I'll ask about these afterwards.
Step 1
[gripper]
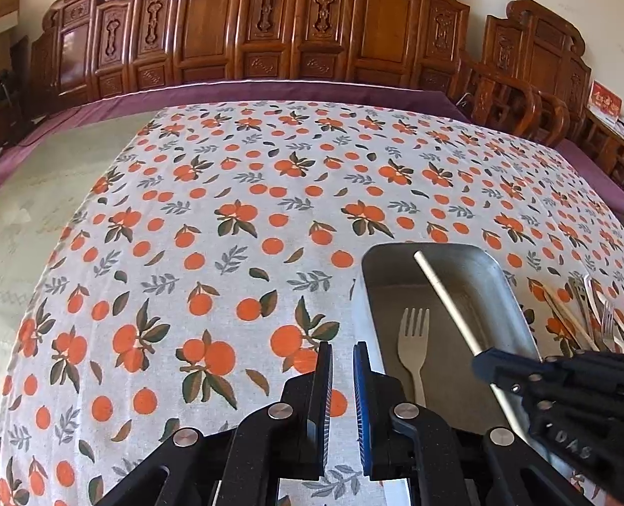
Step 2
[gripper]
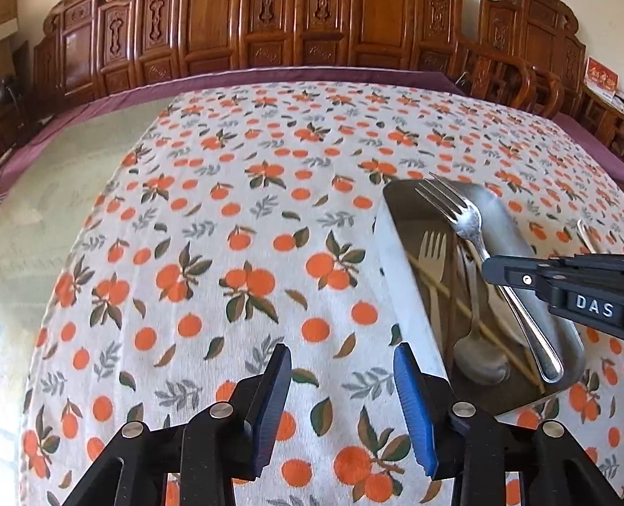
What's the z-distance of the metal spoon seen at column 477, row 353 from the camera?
The camera is 0.189 m from the metal spoon seen at column 477, row 353.
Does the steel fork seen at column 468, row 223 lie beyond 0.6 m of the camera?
No
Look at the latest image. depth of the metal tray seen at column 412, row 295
It's about 0.192 m away.
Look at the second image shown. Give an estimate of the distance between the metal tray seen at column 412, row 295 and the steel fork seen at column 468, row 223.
0.131 m
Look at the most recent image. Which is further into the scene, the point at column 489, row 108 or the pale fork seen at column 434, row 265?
The point at column 489, row 108, it's more distant.
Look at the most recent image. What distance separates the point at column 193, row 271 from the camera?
It's 0.265 m away.
